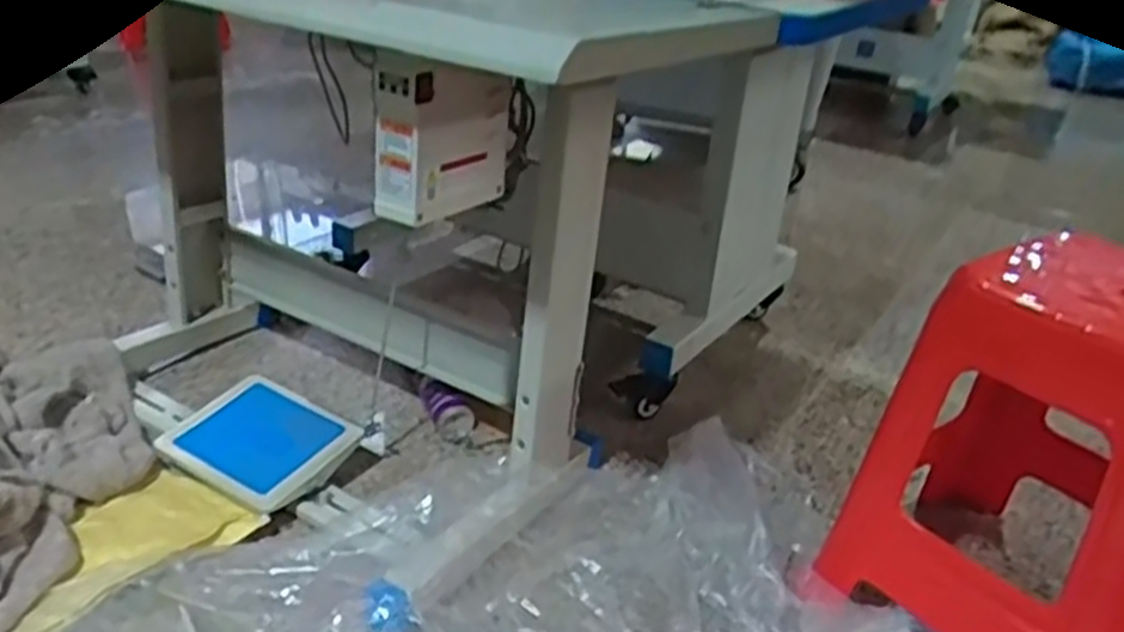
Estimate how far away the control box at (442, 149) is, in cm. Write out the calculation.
Opposite edges: (415, 57), (415, 227)
Physical span ≈ 19.2 cm
Apparent span = 227 - 57 = 170 px
Focal length ≈ 920 px
Distance = focal length · physical span / apparent span = 920 · 19.2 / 170 = 103.9 cm
